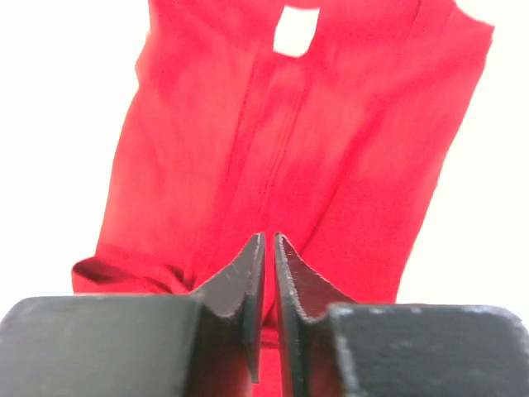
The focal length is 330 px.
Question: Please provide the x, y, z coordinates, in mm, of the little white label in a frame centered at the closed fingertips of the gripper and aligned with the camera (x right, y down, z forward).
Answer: (19, -143, 80)

